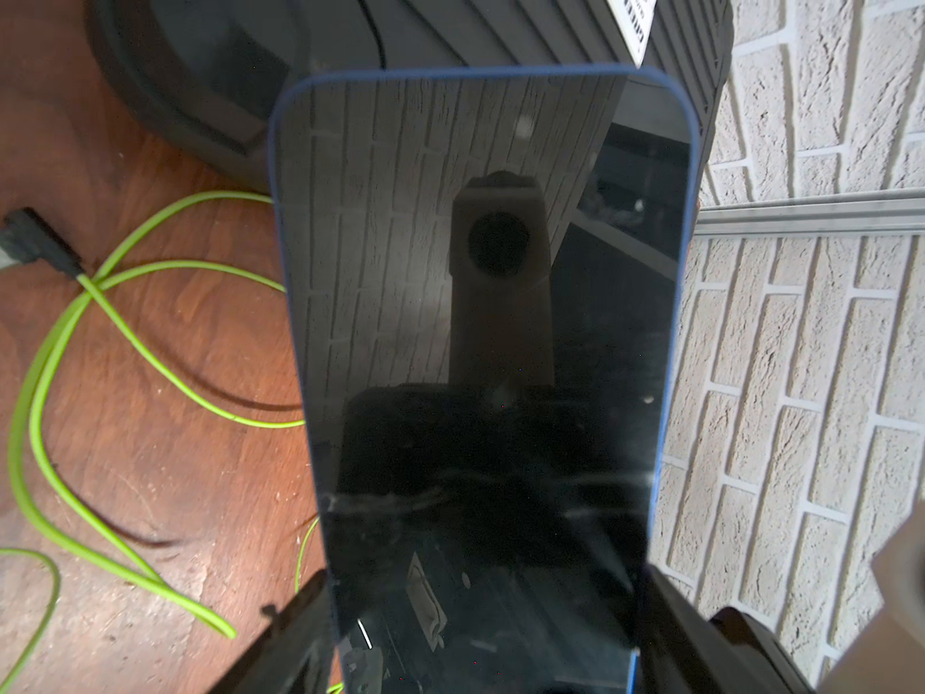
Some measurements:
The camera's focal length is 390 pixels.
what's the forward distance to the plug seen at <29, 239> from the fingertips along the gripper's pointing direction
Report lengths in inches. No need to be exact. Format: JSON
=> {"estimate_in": 2}
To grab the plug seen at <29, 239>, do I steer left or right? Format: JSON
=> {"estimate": "left"}
